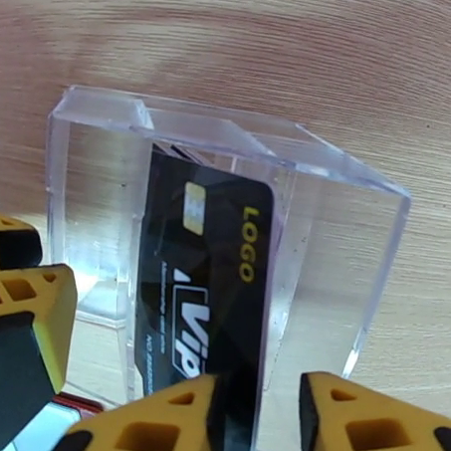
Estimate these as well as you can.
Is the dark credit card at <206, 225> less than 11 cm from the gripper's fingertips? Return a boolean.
true
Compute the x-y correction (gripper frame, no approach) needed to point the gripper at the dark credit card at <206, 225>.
1.6 cm to the left, 2.5 cm up
